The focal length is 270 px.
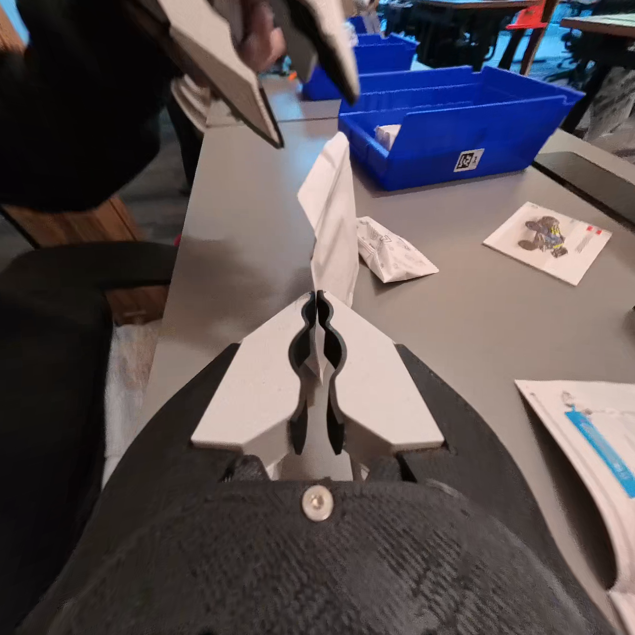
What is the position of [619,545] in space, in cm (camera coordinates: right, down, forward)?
(16.1, 12.2, 14.2)

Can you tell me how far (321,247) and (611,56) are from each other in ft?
7.709

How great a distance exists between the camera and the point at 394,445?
0.207 feet

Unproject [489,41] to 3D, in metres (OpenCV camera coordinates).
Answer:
(1.620, -2.599, 2.512)

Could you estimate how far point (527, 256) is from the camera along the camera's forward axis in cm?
31.6

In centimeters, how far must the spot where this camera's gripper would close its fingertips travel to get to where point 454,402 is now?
9.5

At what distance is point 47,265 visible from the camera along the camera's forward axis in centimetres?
35.4

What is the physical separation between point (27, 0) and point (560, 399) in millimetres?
450

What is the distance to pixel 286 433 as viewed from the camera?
0.070m

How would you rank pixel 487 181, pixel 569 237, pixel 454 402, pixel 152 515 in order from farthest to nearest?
pixel 487 181 → pixel 569 237 → pixel 454 402 → pixel 152 515

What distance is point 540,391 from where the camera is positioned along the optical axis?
0.213 meters

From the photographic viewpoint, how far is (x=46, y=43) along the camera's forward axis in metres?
0.176

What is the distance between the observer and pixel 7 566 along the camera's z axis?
5.87 inches

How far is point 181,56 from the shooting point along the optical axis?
128 millimetres

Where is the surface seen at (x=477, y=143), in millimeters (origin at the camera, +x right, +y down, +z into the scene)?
(233, -254, 389)

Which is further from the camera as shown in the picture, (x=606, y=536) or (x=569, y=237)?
(x=569, y=237)

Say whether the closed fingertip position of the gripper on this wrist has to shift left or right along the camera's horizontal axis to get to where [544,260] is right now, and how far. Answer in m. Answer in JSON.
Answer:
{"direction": "right", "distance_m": 0.266}

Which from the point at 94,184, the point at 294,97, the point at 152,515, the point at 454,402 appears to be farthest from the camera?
the point at 294,97

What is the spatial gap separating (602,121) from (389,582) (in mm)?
3044

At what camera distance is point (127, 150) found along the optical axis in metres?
0.246

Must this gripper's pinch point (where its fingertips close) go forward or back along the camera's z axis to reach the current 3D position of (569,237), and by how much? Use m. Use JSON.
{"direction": "forward", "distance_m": 0.181}

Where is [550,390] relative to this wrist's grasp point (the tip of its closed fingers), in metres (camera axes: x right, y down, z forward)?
(0.186, 0.072, 0.060)

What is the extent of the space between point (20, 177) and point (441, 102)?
0.645 metres

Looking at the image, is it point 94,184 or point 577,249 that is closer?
point 94,184

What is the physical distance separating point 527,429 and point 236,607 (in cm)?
23.5

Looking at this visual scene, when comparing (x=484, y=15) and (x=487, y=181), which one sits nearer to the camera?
(x=487, y=181)

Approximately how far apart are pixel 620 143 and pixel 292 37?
3.699m
